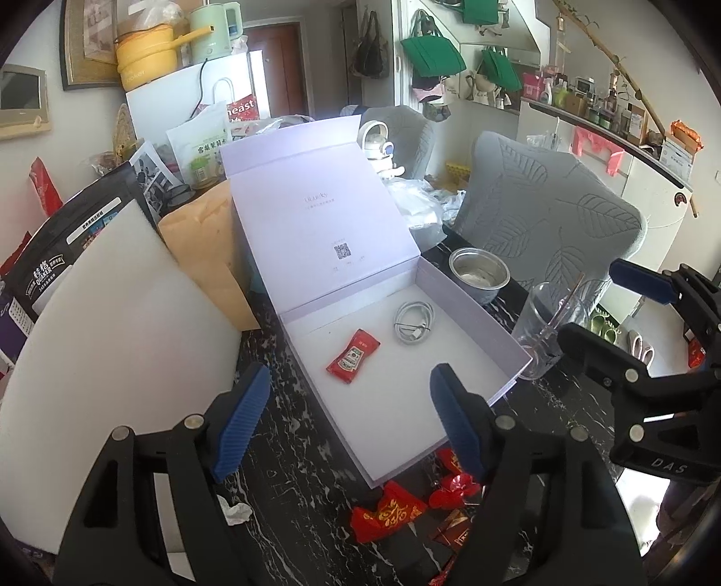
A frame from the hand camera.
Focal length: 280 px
Question: Which of pixel (469, 396) and pixel (231, 129) is at the greater distance from the camera?
Answer: Probably pixel (231, 129).

Question: Is pixel (334, 228) nearer to the camera than pixel (262, 494), or the other way round?
Answer: Pretty sure it's pixel (262, 494).

Question: I want the one farther from the camera, pixel (283, 99) or pixel (175, 257).
Answer: That would be pixel (283, 99).

Question: Could you estimate how far pixel (203, 263) is from the camera? I need it in mm.
Answer: I'd say 298 mm.

Question: Not the pixel distance, the real one: how far is pixel (175, 257) from pixel (231, 129)? I need it in mm.
Answer: Straight line: 711 mm.

Question: Could you tell me how far apart pixel (283, 99) and pixel (469, 396) really are? I need it in mm.
Answer: The distance is about 4228 mm.

